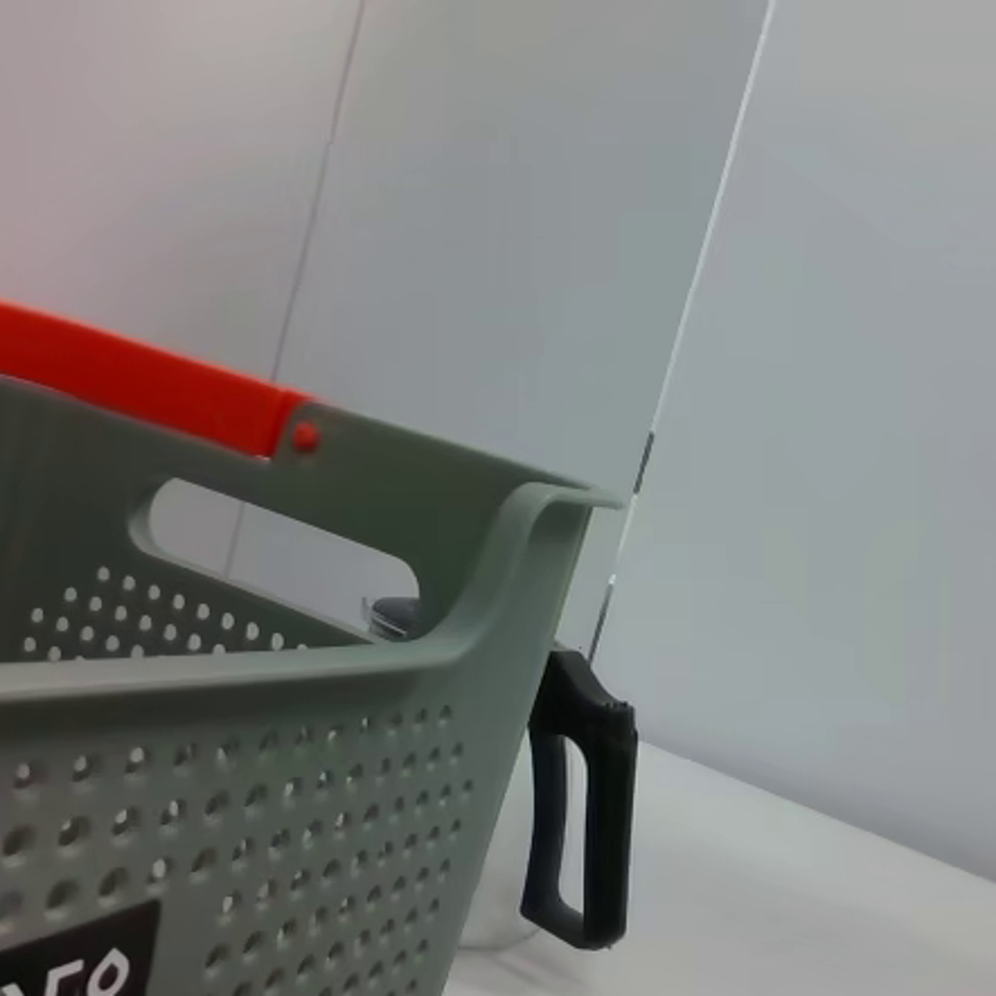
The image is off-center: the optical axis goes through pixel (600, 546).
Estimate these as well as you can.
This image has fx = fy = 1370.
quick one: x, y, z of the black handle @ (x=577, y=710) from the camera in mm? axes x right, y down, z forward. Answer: (-8, 60, 507)
